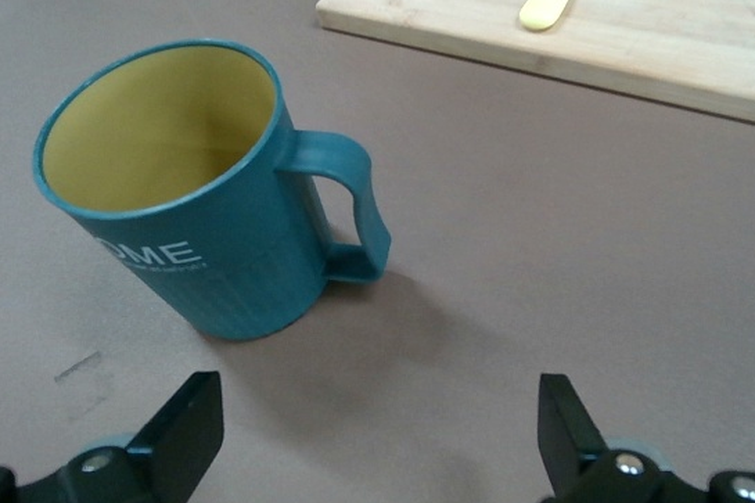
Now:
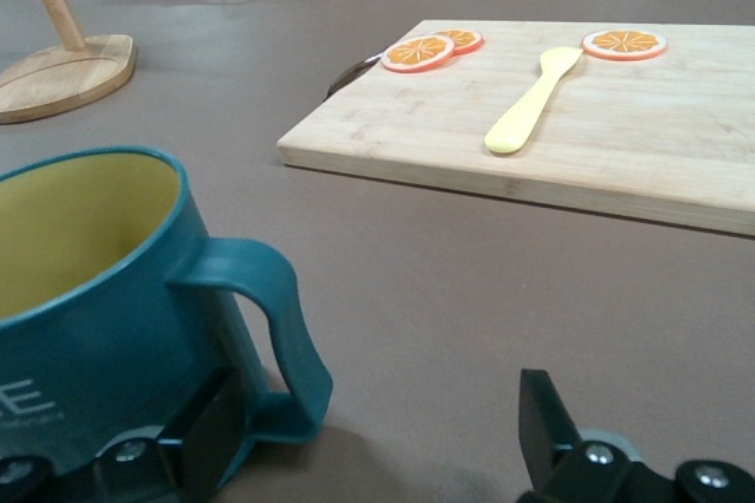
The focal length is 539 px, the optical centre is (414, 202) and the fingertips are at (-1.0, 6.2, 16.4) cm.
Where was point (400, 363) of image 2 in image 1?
[441, 222]
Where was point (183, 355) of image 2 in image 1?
[284, 222]
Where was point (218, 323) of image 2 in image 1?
[305, 196]
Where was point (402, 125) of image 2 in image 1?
out of view
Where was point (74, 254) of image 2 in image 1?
[170, 131]
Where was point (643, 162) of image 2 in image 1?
[668, 46]
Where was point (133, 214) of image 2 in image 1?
[221, 98]
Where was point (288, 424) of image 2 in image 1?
[355, 269]
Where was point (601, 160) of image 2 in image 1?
[629, 40]
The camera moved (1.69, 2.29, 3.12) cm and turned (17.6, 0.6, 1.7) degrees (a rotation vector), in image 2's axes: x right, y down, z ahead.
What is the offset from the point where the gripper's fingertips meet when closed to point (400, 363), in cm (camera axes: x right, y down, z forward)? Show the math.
Match in image 1: (441, 222)
Lens distortion: small
With the camera's turn undone = (441, 222) rotated by (-17.6, -0.6, -1.7) degrees = (440, 394)
Parallax in x = 440 - 400 = 40 px
Pixels from centre = 440 - 414 = 26 px
Depth = (focal length * move right - pixels from centre * move ahead) / parallax = (539 * 1.69 - 26 * 3.12) / 40 = (910.91 - 81.12) / 40 = 829.79 / 40 = 20.7 cm
Right of the camera = (x - centre x) * depth / focal length = (400 - 414) * 20.7 / 539 = -0.5 cm
Down from the camera = (y - centre y) * depth / focal length = (363 - 202) * 20.7 / 539 = 6.2 cm
Offset = (right, down, depth) - fingertips = (-0.5, 6.2, 20.7) - (-1.0, 6.2, 16.4) = (0.5, 0.0, 4.3) cm
Between the fingers? no
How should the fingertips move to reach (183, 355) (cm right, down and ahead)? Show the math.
Match in image 1: (284, 222)
Lens distortion: small
With the camera's turn undone = (284, 222) rotated by (-17.6, -0.6, -1.7) degrees = (273, 400)
Parallax in x = 273 - 183 = 90 px
Pixels from centre = 273 - 414 = -141 px
Depth = (focal length * move right - pixels from centre * move ahead) / parallax = (539 * 1.69 - (-141) * 3.12) / 90 = (910.91 - (-439.92)) / 90 = 1350.83 / 90 = 15.0 cm
Right of the camera = (x - centre x) * depth / focal length = (183 - 414) * 15.0 / 539 = -6.4 cm
Down from the camera = (y - centre y) * depth / focal length = (355 - 202) * 15.0 / 539 = 4.3 cm
Offset = (right, down, depth) - fingertips = (-6.4, 4.3, 15.0) - (-1.0, 6.2, 16.4) = (-5.4, -1.9, -1.4) cm
Between the fingers? no
